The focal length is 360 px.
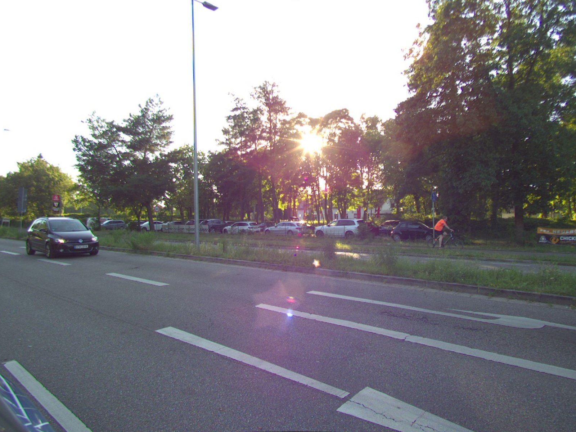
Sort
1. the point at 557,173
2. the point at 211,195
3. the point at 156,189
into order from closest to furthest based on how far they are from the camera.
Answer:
the point at 557,173 → the point at 156,189 → the point at 211,195

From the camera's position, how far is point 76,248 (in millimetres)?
14644

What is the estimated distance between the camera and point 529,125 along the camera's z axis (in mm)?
18230

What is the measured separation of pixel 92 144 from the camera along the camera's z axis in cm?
3909

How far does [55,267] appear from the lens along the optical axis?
1161 centimetres

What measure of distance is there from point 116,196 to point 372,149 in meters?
30.4

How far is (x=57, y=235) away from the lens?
1448cm

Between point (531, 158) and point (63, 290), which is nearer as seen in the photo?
point (63, 290)

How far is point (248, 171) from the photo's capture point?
156ft

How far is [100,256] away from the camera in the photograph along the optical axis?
594 inches

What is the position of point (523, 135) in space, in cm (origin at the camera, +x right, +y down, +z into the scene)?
(1262, -416, 1892)

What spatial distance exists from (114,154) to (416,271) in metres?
42.5

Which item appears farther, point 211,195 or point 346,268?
point 211,195

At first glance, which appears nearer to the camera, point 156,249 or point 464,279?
point 464,279

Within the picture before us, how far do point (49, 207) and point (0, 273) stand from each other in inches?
2602

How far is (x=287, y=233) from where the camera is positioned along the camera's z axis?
32154 millimetres

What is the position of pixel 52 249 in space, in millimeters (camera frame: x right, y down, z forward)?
(-9067, 1252, 14105)

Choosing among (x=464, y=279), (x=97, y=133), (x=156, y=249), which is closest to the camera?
(x=464, y=279)

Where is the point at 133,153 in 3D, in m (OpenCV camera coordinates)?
(-16.82, -6.61, 39.54)

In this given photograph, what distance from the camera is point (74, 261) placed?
13.3 metres

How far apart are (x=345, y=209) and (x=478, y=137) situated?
2596cm

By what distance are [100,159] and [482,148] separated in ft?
112

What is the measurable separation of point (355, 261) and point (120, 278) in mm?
6115
